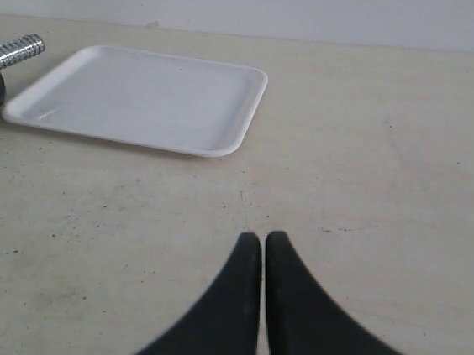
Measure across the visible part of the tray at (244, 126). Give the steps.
Real size ≈ 26.3 cm
Edges: (34, 82), (252, 115)
Size in pixels = √((252 − 34)² + (115 − 82)²) = 220 px
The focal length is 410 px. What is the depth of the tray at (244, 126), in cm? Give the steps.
Distance from the camera = focal length × real size ÷ size in pixels = 410 × 26.3 ÷ 220 = 49.0 cm
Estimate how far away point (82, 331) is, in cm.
26.1
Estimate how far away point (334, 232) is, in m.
0.34
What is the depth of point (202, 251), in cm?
31.5
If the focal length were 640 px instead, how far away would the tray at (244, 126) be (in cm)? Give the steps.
Distance from the camera = focal length × real size ÷ size in pixels = 640 × 26.3 ÷ 220 = 76.5 cm
